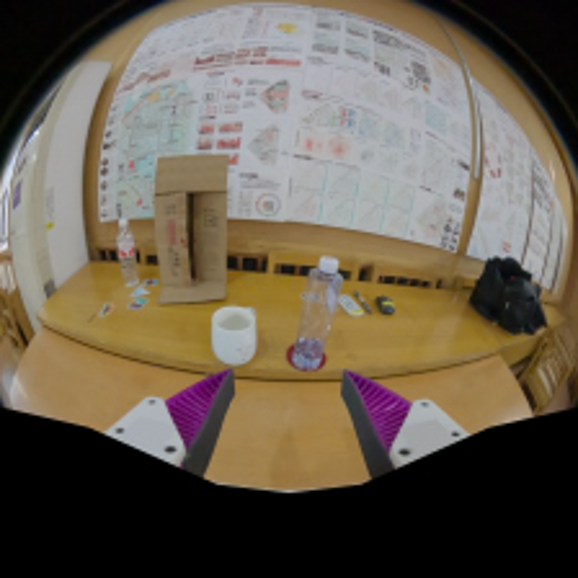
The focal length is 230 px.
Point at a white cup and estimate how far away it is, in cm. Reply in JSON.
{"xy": [230, 334], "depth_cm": 38.2}
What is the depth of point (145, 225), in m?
0.76
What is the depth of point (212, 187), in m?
0.55
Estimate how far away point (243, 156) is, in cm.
65.8
